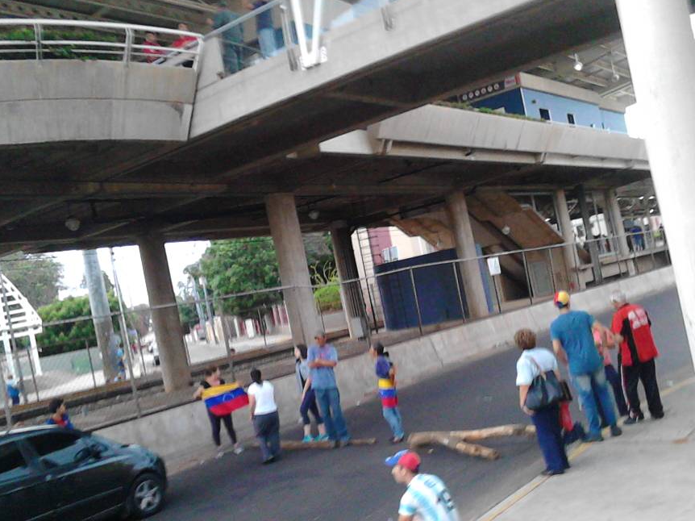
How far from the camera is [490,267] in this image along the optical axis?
27.0 meters

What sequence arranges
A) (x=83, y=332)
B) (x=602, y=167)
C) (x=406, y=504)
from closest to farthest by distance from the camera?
(x=406, y=504) → (x=602, y=167) → (x=83, y=332)

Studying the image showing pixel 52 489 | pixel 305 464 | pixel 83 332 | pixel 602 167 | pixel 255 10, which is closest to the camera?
pixel 52 489

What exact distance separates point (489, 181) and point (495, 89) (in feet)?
30.2

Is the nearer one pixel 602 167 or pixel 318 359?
pixel 318 359

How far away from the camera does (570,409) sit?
11321 millimetres

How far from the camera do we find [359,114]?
15192mm

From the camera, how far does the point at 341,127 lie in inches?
613

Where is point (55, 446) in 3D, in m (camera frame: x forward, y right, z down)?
(9.21, -3.51, 2.23)

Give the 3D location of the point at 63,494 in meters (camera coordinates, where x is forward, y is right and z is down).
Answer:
(8.82, -3.27, 2.70)

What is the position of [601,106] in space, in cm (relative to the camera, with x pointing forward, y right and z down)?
(4755, 1580, -954)

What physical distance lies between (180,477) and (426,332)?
11.4m

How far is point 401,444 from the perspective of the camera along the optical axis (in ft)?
37.4

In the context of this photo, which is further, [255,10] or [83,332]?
[83,332]

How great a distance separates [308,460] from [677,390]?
218 inches

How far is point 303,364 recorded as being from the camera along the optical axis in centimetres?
1314

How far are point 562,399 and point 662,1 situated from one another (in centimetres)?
392

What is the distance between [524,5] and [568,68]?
30.9 metres

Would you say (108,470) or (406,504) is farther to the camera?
(108,470)

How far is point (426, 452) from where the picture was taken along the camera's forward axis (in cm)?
1054

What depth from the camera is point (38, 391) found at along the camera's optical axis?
1993 centimetres

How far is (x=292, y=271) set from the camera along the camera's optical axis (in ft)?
71.3

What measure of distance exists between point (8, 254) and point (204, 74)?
14.8m
